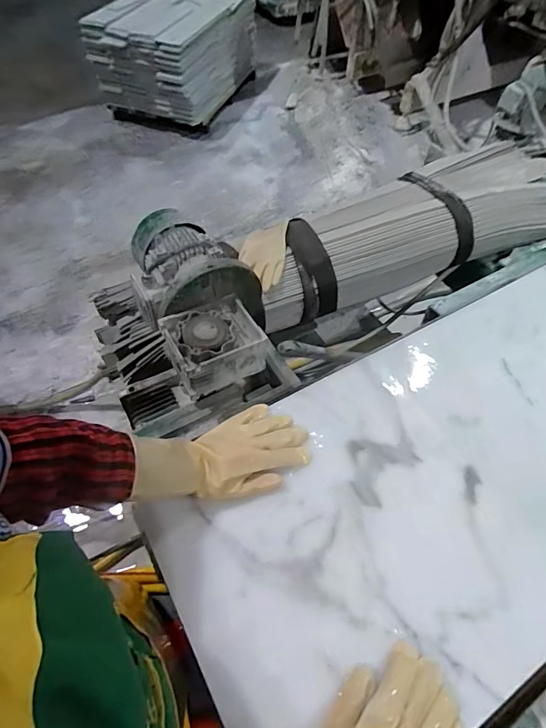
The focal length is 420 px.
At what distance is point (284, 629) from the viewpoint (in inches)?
19.72

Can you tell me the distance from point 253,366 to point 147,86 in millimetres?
2324

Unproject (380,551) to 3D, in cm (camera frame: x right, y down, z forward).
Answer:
(14.3, 24.9, 55.4)

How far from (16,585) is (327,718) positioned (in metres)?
0.373

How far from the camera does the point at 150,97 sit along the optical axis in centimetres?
235.2

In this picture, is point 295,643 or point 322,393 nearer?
point 295,643

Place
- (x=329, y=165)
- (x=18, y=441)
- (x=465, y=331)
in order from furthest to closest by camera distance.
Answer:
(x=329, y=165) > (x=465, y=331) > (x=18, y=441)

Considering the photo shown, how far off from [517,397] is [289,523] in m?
0.438

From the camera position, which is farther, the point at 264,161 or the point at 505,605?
the point at 264,161

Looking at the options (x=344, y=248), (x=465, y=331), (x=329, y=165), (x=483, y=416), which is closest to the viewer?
(x=483, y=416)

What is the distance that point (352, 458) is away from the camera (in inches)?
24.81

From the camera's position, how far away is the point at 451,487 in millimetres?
608

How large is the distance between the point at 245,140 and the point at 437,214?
1921 mm

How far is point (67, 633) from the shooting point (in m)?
0.264

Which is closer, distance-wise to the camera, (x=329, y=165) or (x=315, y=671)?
(x=315, y=671)

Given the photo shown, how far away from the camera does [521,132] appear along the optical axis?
1903mm

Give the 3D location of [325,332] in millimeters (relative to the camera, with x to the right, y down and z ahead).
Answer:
(159, -93, 1256)

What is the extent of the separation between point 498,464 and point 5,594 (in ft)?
2.067

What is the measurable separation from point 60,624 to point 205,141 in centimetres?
270.7

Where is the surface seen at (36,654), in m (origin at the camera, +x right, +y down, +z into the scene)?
(-0.138, 0.169, 0.244)

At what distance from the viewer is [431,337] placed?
74.0 cm

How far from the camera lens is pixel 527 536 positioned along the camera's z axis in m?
0.573

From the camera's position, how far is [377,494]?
23.56 inches
